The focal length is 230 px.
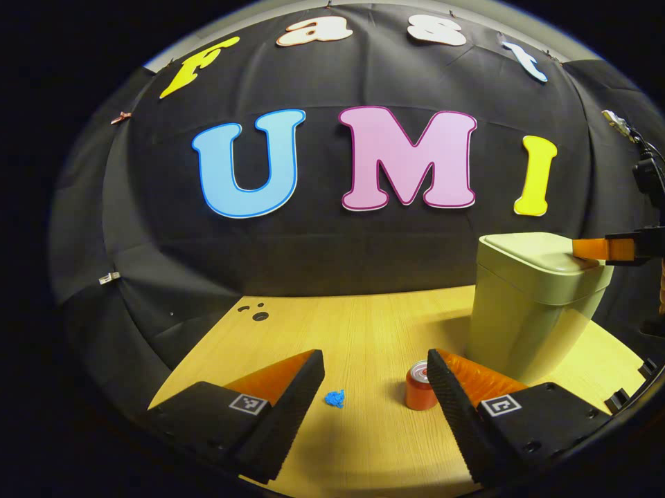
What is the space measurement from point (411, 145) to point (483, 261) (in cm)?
37.4

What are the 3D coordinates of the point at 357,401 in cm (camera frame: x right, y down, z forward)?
(2.9, 30.6, 30.4)

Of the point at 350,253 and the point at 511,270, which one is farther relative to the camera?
the point at 350,253

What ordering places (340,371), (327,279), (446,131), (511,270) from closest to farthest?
(511,270) < (340,371) < (446,131) < (327,279)

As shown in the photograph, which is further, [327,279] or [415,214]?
[327,279]

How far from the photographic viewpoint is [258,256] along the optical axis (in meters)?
0.637

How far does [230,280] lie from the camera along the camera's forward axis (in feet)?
2.259

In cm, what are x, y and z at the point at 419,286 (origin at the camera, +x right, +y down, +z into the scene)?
(26.5, 13.1, 63.6)

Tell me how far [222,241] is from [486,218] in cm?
77.6

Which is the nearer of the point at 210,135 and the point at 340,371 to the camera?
the point at 340,371

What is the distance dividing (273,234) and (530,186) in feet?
2.589

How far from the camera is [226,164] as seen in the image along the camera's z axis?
51.2 cm

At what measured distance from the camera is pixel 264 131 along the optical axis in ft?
1.586

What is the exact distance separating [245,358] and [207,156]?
0.598 meters

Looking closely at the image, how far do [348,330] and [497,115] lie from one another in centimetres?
81.8

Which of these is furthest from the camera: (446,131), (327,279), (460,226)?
(327,279)

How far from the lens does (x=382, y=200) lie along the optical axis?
0.536 metres

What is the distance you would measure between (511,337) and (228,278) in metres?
0.762

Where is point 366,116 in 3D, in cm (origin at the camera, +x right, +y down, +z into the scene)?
(6.7, -37.8, 45.9)

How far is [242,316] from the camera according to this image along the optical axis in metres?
0.637

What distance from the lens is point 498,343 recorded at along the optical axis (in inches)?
9.79

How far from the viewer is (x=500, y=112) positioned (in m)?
0.388

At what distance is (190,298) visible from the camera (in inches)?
26.41
